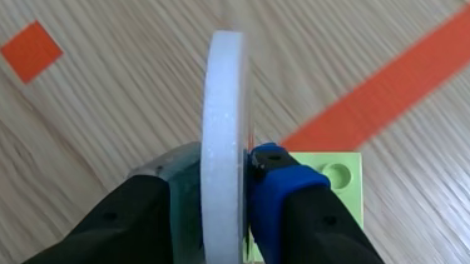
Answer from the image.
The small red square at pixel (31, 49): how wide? About 2.0 cm, judging by the image.
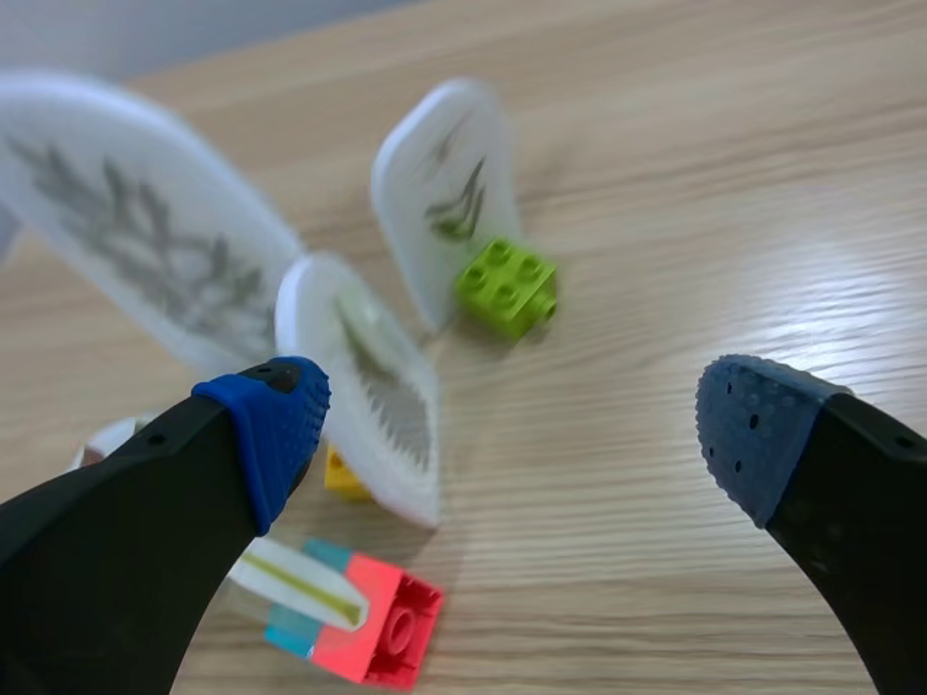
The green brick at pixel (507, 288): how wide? About 3.9 cm, judging by the image.
